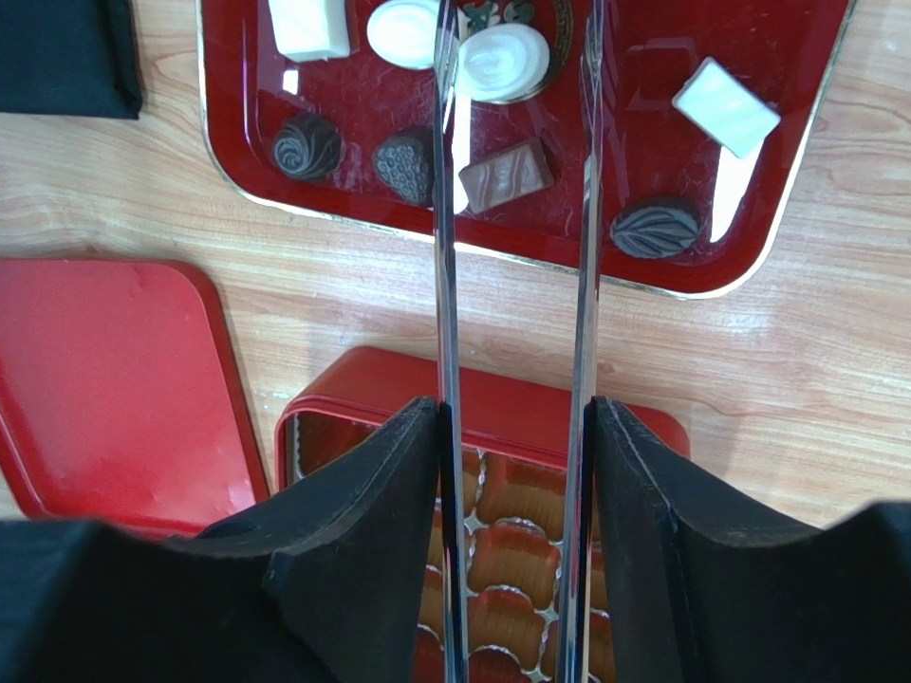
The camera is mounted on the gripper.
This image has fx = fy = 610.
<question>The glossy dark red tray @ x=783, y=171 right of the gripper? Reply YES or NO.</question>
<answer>YES</answer>
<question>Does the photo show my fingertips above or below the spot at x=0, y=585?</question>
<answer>In the photo, the fingertips are above the spot at x=0, y=585.</answer>
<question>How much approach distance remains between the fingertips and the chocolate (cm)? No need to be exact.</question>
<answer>Close to 13cm.</answer>
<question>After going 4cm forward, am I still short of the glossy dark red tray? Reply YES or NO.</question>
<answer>YES</answer>
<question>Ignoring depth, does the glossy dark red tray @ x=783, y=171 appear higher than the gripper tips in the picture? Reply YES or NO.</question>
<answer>YES.</answer>
